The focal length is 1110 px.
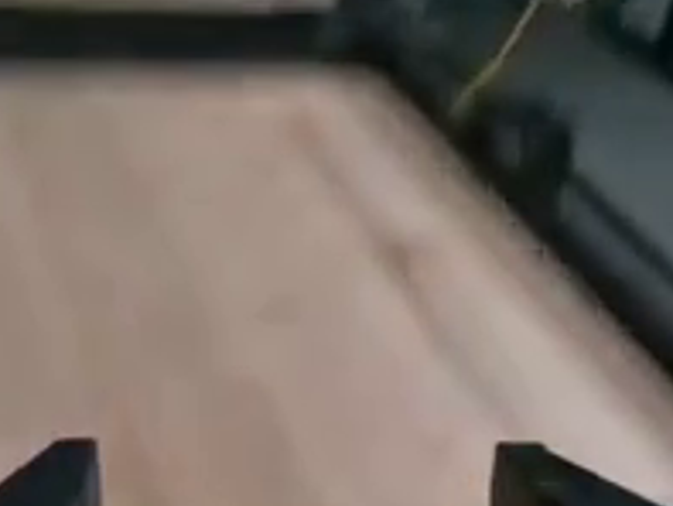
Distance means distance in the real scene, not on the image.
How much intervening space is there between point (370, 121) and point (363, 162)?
2.16 inches

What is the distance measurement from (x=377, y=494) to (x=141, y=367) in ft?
0.351

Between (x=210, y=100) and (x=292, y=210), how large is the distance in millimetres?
125

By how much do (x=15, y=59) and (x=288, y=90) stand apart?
0.169 metres

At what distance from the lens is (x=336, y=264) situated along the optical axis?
0.540m

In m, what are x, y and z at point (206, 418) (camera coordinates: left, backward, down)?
(0.051, -0.425, 0.064)

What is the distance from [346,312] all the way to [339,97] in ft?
0.763

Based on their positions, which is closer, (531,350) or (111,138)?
(531,350)

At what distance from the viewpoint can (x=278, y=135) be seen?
644mm

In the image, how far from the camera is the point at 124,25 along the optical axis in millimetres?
701

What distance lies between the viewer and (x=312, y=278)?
20.73 inches

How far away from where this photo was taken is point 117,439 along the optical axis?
0.404 metres

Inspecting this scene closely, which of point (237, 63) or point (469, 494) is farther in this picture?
point (237, 63)

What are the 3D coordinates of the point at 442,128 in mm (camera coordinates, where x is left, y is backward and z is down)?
(-61, -684, -74)

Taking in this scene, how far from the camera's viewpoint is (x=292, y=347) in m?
0.476

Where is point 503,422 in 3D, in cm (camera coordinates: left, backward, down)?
(-6.7, -46.6, 7.0)

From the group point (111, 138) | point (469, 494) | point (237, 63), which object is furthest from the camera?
point (237, 63)

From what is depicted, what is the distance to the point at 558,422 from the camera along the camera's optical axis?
47.5 cm

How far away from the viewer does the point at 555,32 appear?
3570mm

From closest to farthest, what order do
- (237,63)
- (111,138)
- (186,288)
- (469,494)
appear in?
1. (469,494)
2. (186,288)
3. (111,138)
4. (237,63)

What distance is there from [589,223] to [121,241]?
0.252 m

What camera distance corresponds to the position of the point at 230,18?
742 mm
